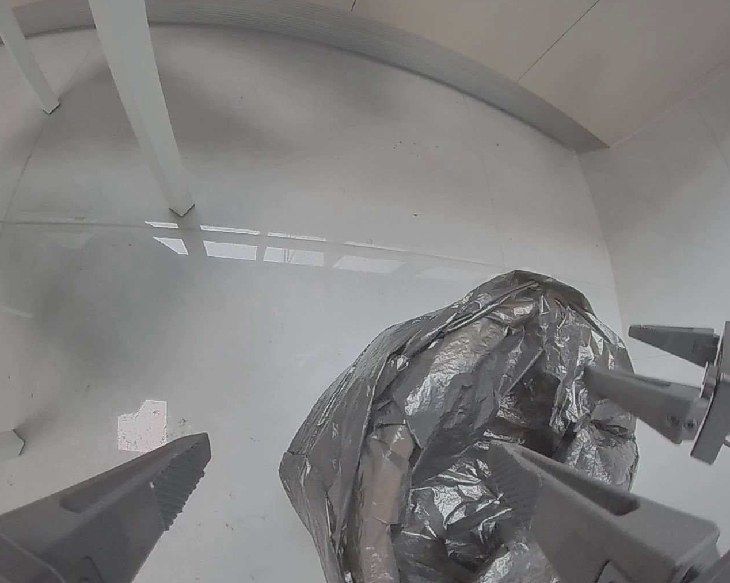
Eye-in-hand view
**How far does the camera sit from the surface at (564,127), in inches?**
~27.9 in

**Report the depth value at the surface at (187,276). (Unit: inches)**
~12.7 in

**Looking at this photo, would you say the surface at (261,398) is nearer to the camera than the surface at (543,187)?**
yep

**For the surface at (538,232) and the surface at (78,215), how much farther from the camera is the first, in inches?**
~12.3 in

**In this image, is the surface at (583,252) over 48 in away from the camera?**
nope

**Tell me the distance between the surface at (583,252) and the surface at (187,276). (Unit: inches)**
~33.0 in

